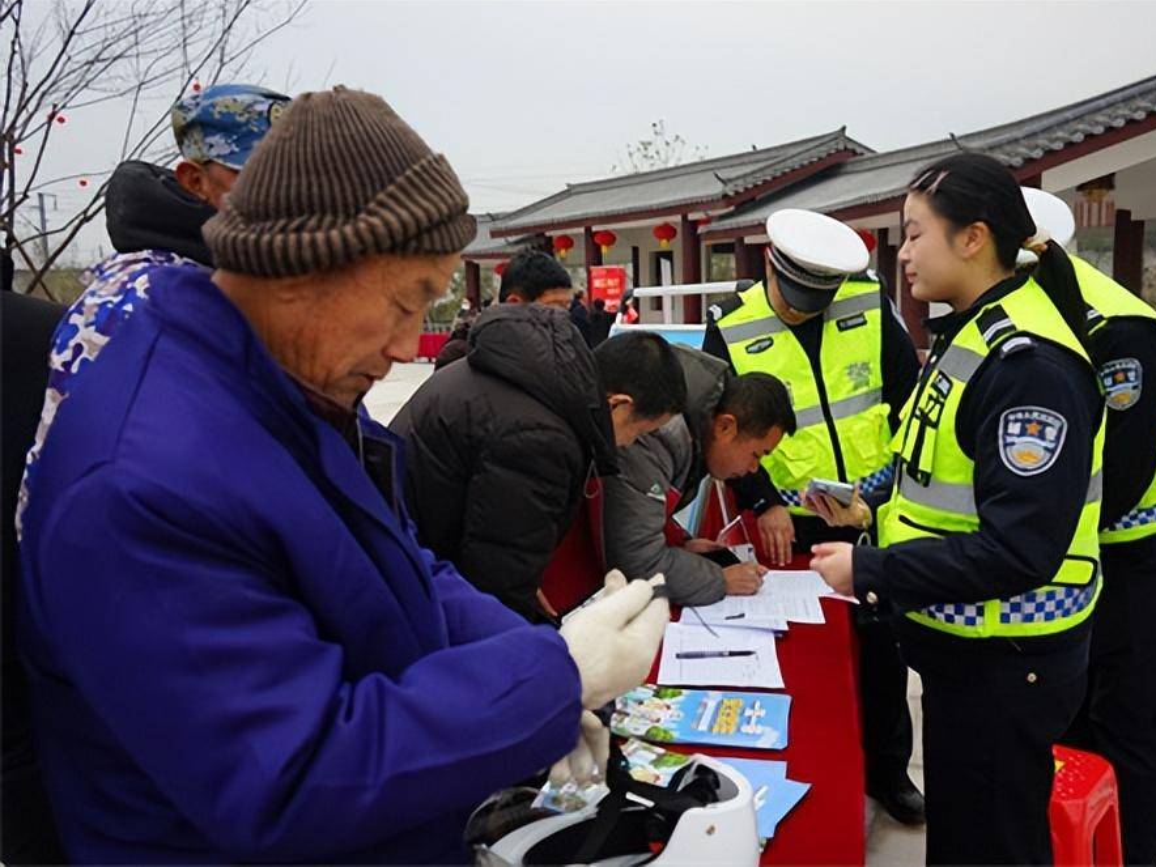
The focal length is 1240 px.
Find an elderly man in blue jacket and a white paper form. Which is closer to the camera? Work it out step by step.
Elderly man in blue jacket: pixel (285, 548), depth ≈ 123.5 cm
White paper form: pixel (719, 667), depth ≈ 227.3 cm
Depths: 123.5 < 227.3
Closer to the camera: elderly man in blue jacket
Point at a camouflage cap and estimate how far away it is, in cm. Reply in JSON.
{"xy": [225, 122], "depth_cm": 200.1}
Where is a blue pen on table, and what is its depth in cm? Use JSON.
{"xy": [717, 654], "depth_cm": 233.7}
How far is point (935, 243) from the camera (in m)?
2.121
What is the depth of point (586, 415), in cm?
211.8
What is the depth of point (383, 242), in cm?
126.6
